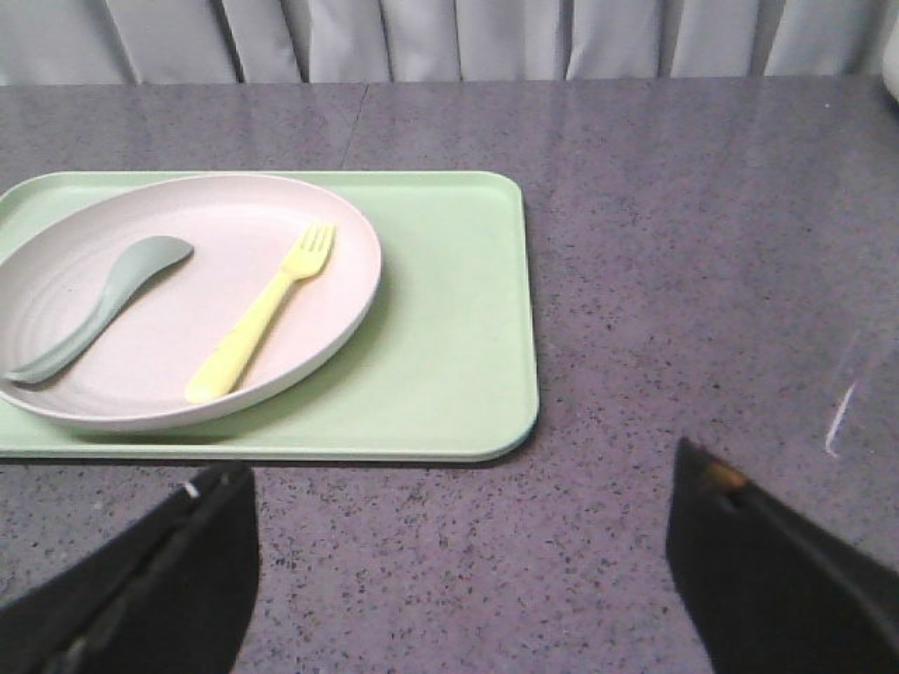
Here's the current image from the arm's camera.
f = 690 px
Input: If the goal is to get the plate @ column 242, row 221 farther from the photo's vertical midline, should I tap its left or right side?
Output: Right
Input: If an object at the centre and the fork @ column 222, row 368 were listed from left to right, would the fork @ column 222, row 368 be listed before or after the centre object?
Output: Before
